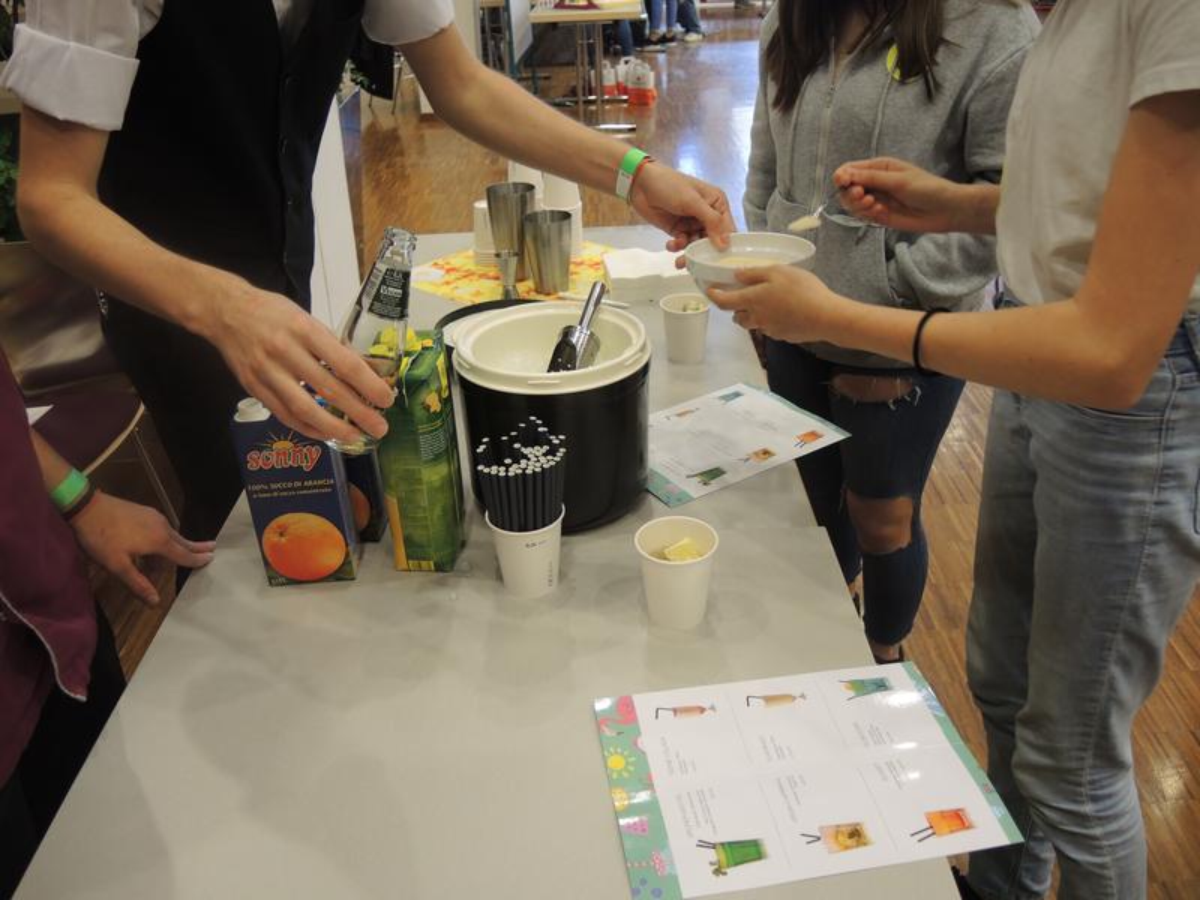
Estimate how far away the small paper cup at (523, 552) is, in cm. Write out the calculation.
Endpoints: (485, 514), (551, 593)
Actual size ≈ 10.8 cm
Size in the image = √((551 - 485)² + (593 - 514)²) = 103 px
Focal length ≈ 970 px
Distance from the camera = focal length × actual size / size in the image = 970 × 10.8 / 103 = 101.7 cm
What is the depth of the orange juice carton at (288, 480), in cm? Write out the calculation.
Endpoints: (252, 398), (289, 584)
Actual size ≈ 20.0 cm
Size in the image = √((289 - 252)² + (584 - 398)²) = 190 px
Distance from the camera = focal length × actual size / size in the image = 970 × 20.0 / 190 = 102.1 cm
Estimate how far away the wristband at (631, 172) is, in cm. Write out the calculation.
Endpoints: (641, 149), (616, 196)
Actual size ≈ 6.7 cm
Size in the image = √((641 - 616)² + (196 - 149)²) = 53 px
Distance from the camera = focal length × actual size / size in the image = 970 × 6.7 / 53 = 122.6 cm
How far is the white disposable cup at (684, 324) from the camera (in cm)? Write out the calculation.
Endpoints: (684, 292), (684, 365)
Actual size ≈ 11.2 cm
Size in the image = 365 - 292 = 73 px
Distance from the camera = focal length × actual size / size in the image = 970 × 11.2 / 73 = 148.8 cm
